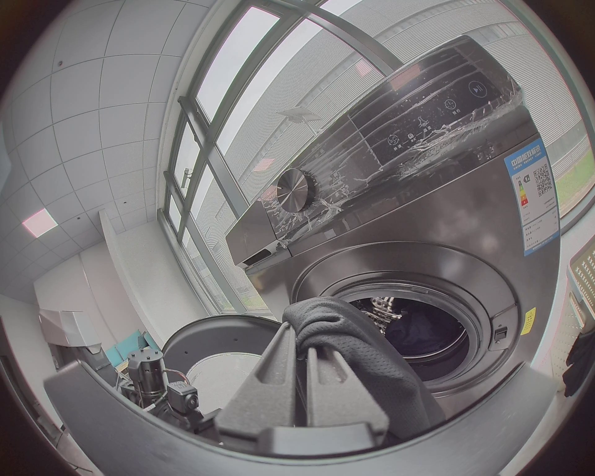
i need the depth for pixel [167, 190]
Somewhere near 268.8 cm.
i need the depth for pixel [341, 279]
Somewhere near 25.0 cm.
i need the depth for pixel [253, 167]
Somewhere near 127.2 cm.
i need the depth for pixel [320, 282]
Somewhere near 27.7 cm.
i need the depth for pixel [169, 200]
Somewhere near 282.8 cm.
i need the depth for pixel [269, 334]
Somewhere near 32.0 cm.
